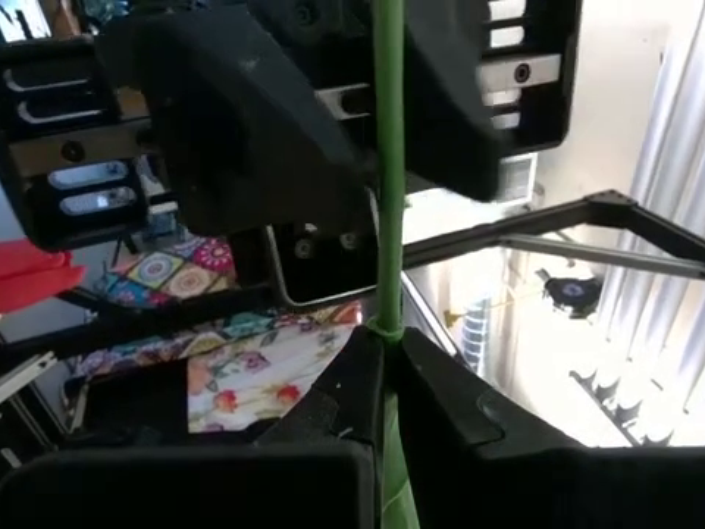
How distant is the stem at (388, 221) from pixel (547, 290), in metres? 3.415
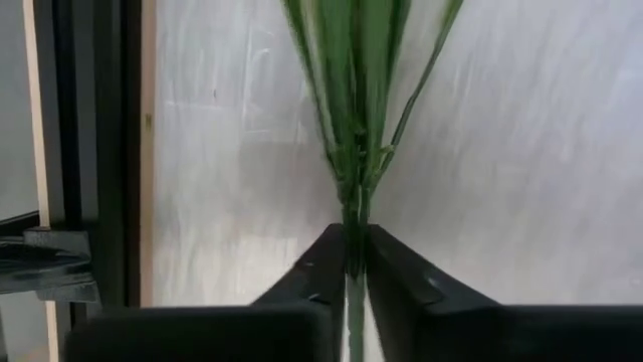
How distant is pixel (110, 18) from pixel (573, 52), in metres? 0.135
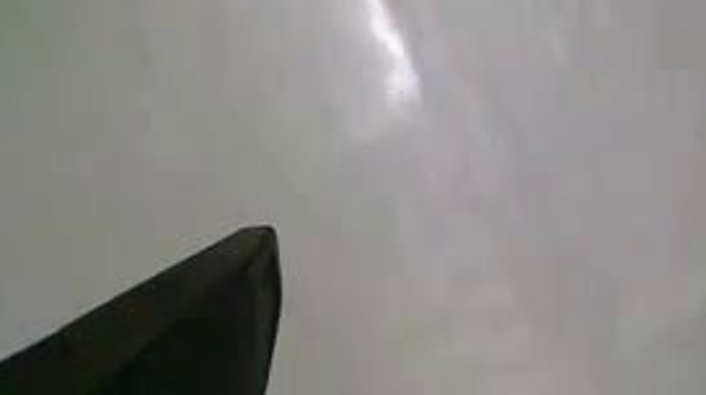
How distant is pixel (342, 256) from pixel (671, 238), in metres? 0.136
